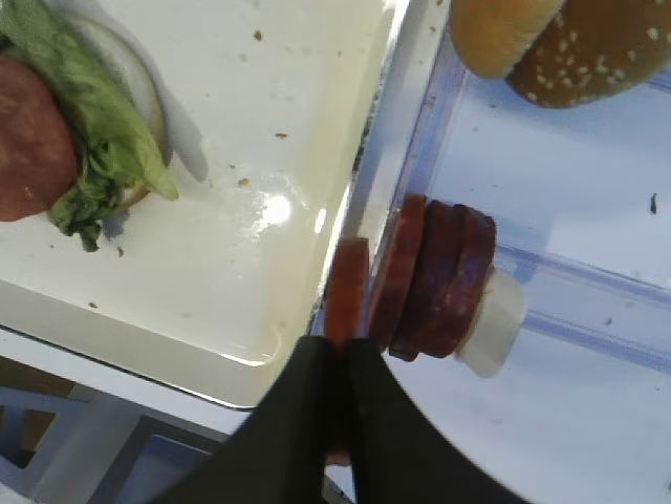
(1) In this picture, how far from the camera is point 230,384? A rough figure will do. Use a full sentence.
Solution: From where the picture was taken, point 230,384 is about 25 centimeters away.
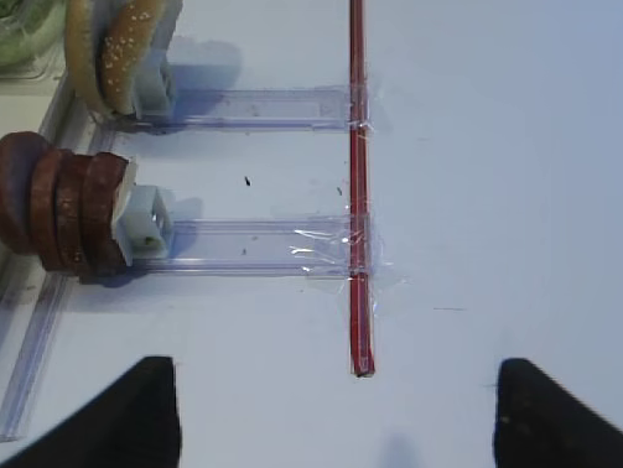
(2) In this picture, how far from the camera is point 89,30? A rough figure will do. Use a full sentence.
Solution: From where the picture was taken, point 89,30 is about 34 centimeters away.
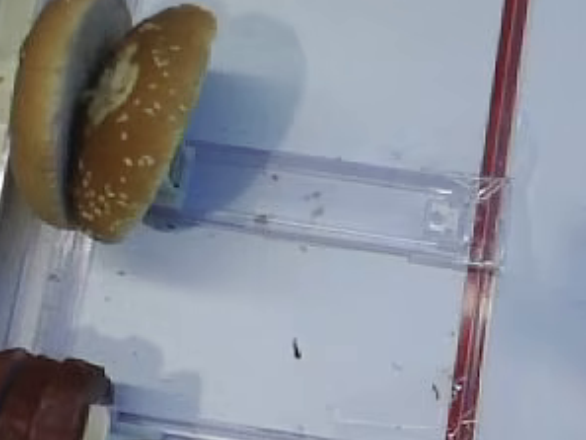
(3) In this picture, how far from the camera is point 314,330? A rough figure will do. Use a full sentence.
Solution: From where the picture was taken, point 314,330 is about 39 centimeters away.
